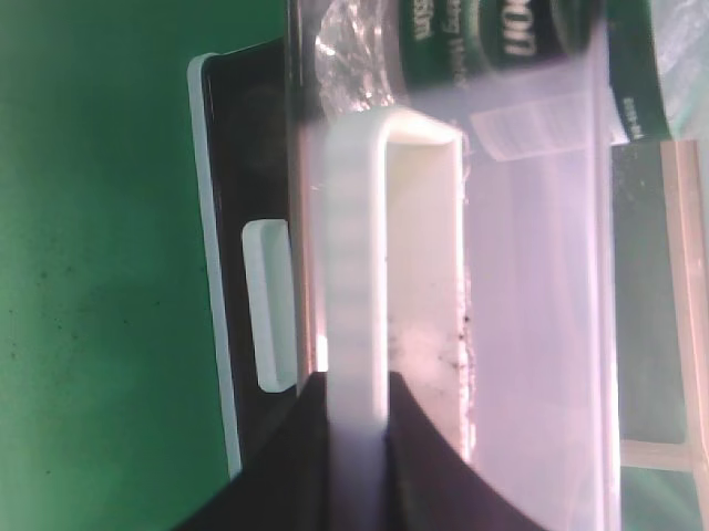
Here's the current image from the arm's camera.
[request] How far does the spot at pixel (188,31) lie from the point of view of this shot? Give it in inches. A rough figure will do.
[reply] Approximately 14 in.
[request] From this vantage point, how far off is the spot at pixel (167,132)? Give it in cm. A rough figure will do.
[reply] Close to 33 cm.
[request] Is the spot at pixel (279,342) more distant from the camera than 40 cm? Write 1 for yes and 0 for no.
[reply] 0
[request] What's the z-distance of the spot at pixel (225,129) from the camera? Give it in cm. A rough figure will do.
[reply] 35 cm, roughly.
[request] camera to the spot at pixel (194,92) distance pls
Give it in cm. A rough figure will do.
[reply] Somewhere near 35 cm.
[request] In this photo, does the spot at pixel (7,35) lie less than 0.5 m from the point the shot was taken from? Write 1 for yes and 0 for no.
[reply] 1
